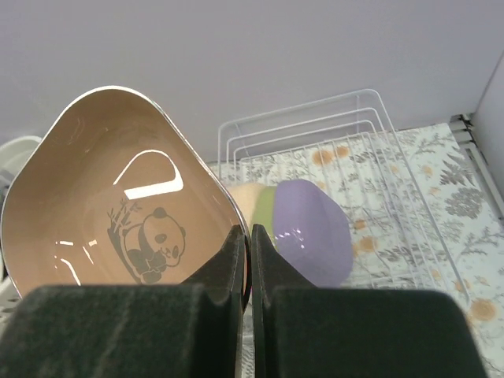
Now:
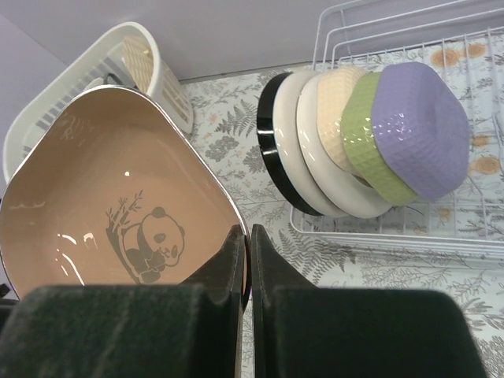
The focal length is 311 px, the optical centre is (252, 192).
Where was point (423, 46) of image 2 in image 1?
[304, 148]
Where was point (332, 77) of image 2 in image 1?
[236, 193]
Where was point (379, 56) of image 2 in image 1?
[273, 156]
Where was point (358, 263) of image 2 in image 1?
hidden
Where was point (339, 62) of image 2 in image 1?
[240, 163]
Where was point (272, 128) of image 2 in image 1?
hidden
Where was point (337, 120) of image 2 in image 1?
hidden
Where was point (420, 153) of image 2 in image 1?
[315, 257]
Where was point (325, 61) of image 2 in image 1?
[228, 161]
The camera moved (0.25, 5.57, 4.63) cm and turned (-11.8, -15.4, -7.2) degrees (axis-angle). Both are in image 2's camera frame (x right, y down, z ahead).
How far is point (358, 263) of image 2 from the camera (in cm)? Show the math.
In image 1: hidden, so can't triangulate
Estimated depth ≈ 43.7 cm
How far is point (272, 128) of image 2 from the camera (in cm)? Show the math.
In image 1: hidden, so can't triangulate
Estimated depth ≈ 35.7 cm
